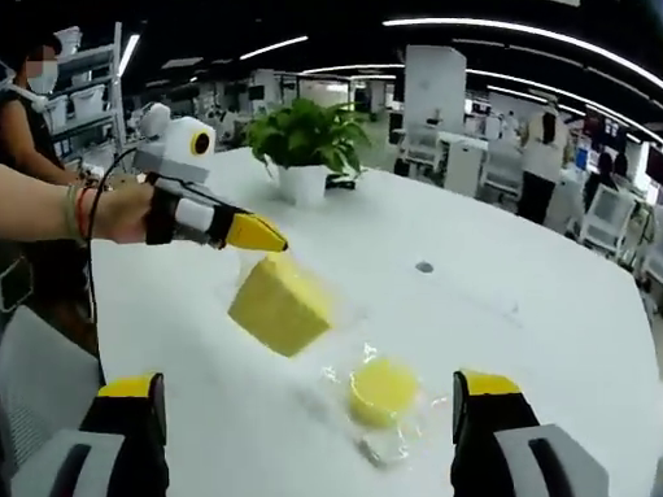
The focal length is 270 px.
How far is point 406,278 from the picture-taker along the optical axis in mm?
527

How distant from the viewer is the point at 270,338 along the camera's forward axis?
248 mm

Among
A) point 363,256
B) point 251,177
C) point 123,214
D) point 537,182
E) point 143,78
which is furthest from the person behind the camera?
point 143,78

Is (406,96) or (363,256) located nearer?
(363,256)

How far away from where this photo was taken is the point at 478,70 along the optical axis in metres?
4.35

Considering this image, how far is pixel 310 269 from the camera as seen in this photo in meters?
0.55

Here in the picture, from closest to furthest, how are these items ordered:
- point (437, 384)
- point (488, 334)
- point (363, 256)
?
point (437, 384), point (488, 334), point (363, 256)

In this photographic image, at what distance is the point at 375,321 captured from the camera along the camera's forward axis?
426 millimetres

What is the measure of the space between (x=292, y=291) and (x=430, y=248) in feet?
1.57

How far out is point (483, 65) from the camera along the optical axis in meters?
4.21

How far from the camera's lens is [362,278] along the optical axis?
52.3cm

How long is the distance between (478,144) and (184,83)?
18.929 feet

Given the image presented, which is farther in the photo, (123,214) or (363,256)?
(363,256)

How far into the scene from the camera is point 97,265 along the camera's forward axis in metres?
0.53

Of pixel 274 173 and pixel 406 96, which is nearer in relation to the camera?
pixel 274 173

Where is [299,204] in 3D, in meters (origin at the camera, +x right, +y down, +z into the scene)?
(-0.098, -0.136, 0.829)

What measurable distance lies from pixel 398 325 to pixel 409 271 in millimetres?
157

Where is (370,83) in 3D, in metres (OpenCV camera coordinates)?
(0.894, -3.507, 5.059)

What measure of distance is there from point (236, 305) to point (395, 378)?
19.6 centimetres

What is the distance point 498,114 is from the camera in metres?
4.35

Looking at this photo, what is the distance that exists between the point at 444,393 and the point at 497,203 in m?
2.92

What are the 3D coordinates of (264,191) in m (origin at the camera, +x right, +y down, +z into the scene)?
(-0.246, -0.212, 0.975)

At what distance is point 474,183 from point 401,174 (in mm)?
976
